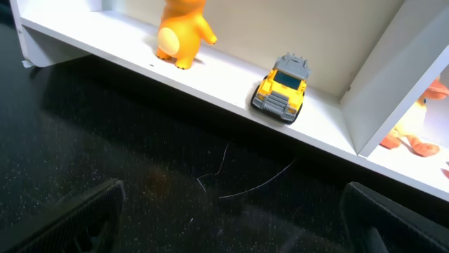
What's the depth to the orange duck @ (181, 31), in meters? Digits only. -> 0.316
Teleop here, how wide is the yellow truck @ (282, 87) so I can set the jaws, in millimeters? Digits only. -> 54
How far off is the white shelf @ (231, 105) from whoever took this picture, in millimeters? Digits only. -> 310
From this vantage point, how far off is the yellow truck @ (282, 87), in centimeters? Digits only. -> 27.9
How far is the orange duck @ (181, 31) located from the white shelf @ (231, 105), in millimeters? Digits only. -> 125
